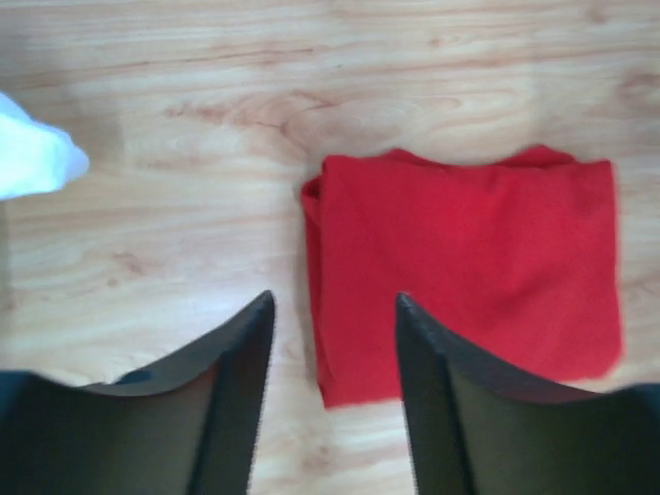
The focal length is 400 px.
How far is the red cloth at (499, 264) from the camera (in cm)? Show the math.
Actual size ~ 24.7 cm
Endpoints: (309, 283), (615, 254)
Apparent size = sqrt((615 - 309)**2 + (283 - 254)**2) = 307 px
Depth = focal length * actual size / apparent size = 400 * 24.7 / 307 = 32.2 cm
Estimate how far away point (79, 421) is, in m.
0.041
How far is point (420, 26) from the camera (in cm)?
32.2
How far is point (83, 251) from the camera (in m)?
0.303
